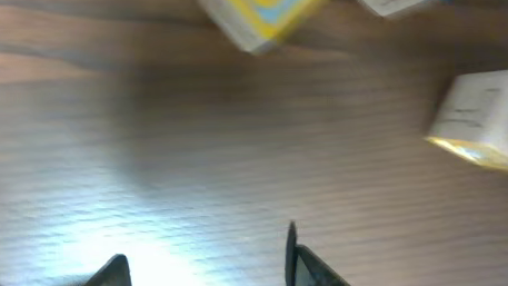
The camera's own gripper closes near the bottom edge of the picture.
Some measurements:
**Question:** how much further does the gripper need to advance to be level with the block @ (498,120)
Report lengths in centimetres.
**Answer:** 5.2

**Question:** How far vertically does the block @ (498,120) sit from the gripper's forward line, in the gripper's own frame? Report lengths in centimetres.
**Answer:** up: 2.7

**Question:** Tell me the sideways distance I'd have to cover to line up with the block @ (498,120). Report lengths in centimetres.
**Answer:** right: 10.8

